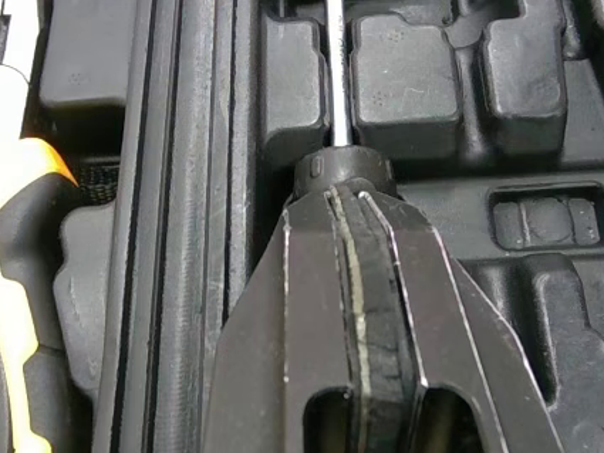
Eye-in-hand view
(1) Looking at this photo, what's the depth of the screwdriver at pixel (330, 24)? Reply in plain English.
Solution: The camera is separated from the screwdriver at pixel (330, 24) by 11.7 cm.
(2) how far pixel (435, 74) from the screwdriver at pixel (330, 24)
Reply in plain English.
Solution: The segment joining pixel (435, 74) and the screwdriver at pixel (330, 24) has a length of 2.5 cm.
(3) Is pixel (24, 4) nearer than 6.5 cm to the camera or not? True or false?
Solution: False.
(4) Find the distance between pixel (455, 213) and the camera. Reply in plain English.
Solution: The camera is separated from pixel (455, 213) by 11.2 cm.
(5) Need depth of pixel (594, 182) from the camera. Reply in plain English.
Solution: From the viewpoint of this photo, pixel (594, 182) is 11.1 cm away.
(6) Order pixel (435, 74) and pixel (445, 17) by distance to the camera: which is closest? Reply in plain English.
Solution: In this photo, of pixel (435, 74) and pixel (445, 17), the one closer to the camera is pixel (435, 74).
(7) Tell me which of pixel (155, 40) and pixel (405, 347) is more distant from the lens. Reply in plain English.
Solution: In this photo, of pixel (155, 40) and pixel (405, 347), the more distant one is pixel (155, 40).
